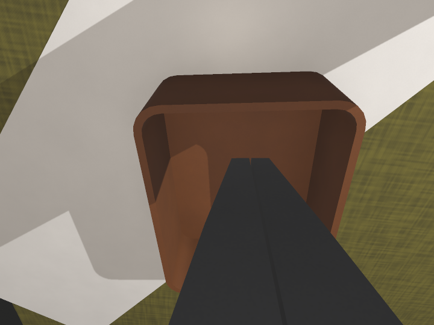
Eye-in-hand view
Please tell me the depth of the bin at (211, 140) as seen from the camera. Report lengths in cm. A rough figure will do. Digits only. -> 22
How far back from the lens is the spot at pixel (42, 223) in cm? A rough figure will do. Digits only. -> 28
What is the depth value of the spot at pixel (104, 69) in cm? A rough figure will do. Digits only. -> 20
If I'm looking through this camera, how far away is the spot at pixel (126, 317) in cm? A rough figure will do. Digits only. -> 37
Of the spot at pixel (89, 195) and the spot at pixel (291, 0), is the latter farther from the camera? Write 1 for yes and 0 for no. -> 0
